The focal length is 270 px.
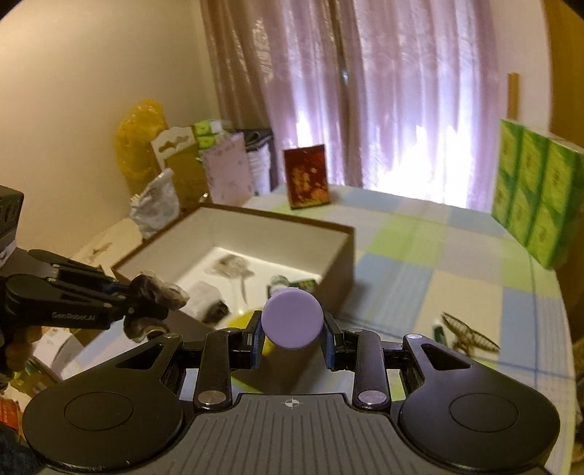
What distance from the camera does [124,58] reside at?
124.2 centimetres

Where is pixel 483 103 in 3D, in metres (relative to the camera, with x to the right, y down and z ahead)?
(0.972, -0.701, 1.014)

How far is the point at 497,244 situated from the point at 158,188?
4.307 ft

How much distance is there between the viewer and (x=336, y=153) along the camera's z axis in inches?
64.48

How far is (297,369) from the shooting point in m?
0.319

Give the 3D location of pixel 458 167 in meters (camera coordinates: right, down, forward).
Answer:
(0.932, -0.406, 1.296)

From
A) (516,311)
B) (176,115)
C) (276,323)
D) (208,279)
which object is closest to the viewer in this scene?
(276,323)

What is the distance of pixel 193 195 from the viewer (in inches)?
51.88

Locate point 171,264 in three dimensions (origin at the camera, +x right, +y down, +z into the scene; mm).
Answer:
(-247, 53, 523)

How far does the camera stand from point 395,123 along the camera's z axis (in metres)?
1.415

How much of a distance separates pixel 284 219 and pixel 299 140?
1409 mm

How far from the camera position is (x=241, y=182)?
155.0cm

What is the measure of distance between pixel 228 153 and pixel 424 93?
3.645 ft

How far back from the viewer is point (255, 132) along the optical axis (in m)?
1.662

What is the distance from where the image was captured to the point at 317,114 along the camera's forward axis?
1.549m

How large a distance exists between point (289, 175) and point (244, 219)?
200mm

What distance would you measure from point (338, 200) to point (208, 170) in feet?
2.545

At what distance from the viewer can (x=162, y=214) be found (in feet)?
4.032

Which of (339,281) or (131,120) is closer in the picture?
(339,281)

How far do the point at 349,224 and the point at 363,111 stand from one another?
105.7 cm

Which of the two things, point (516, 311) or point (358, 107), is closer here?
point (516, 311)

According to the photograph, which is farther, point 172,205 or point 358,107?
point 358,107

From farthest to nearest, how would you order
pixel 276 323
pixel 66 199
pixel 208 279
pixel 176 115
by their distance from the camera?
pixel 176 115 → pixel 66 199 → pixel 208 279 → pixel 276 323
